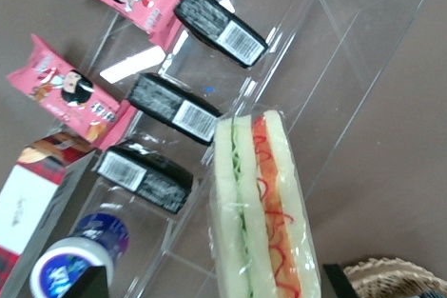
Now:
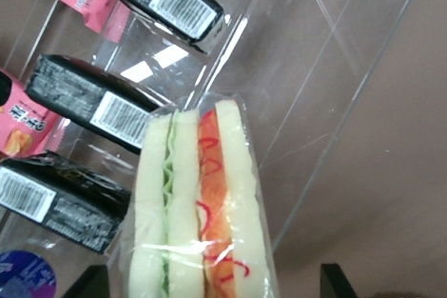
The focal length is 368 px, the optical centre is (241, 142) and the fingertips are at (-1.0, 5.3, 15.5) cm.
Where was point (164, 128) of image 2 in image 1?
[228, 128]
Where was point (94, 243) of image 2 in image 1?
[172, 206]
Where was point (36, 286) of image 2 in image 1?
[119, 237]
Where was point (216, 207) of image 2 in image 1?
[271, 181]
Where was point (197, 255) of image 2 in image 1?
[261, 210]
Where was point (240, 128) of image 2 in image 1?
[282, 130]
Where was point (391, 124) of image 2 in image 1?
[383, 121]
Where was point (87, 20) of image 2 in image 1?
[152, 37]
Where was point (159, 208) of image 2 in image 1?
[233, 181]
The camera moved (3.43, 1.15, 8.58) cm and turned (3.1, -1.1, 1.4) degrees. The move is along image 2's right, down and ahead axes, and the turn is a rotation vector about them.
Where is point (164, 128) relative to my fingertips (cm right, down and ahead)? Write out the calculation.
In image 1: (228, 128)
Lens distortion: small
Corrected for the turn = (228, 128) rotated by (-3.1, 1.1, -1.4) degrees = (235, 148)
Shift in x = 235 - 164 = 71 px
Pixels from centre = 235 - 241 = -6 px
Depth = (focal length * move right - pixels from centre * move ahead) / shift = (368 * 3.43 - (-6) * 8.58) / 71 = (1262.24 - (-51.48)) / 71 = 1313.72 / 71 = 18.5 cm
Right of the camera = (x - centre x) * depth / focal length = (164 - 241) * 18.5 / 368 = -3.9 cm
Down from the camera = (y - centre y) * depth / focal length = (128 - 142) * 18.5 / 368 = -0.7 cm
From the fingertips = (right, down, depth) - fingertips = (-3.9, -0.7, 18.5) - (-1.0, 5.3, 15.5) = (-2.9, -6.0, 3.0) cm
If I closed now, would that point be between the fingertips? no
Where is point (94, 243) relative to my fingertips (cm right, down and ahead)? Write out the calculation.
In image 1: (172, 206)
Lens distortion: small
Corrected for the turn = (172, 206) rotated by (-3.1, 1.1, -1.4) degrees = (180, 228)
Shift in x = 180 - 94 = 86 px
Pixels from centre = 180 - 241 = -61 px
Depth = (focal length * move right - pixels from centre * move ahead) / shift = (368 * 3.43 - (-61) * 8.58) / 86 = (1262.24 - (-523.38)) / 86 = 1785.62 / 86 = 20.8 cm
Right of the camera = (x - centre x) * depth / focal length = (94 - 241) * 20.8 / 368 = -8.3 cm
Down from the camera = (y - centre y) * depth / focal length = (243 - 142) * 20.8 / 368 = 5.7 cm
From the fingertips = (right, down, depth) - fingertips = (-8.3, 5.7, 20.8) - (-1.0, 5.3, 15.5) = (-7.3, 0.4, 5.3) cm
If I closed now, would that point be between the fingertips? no
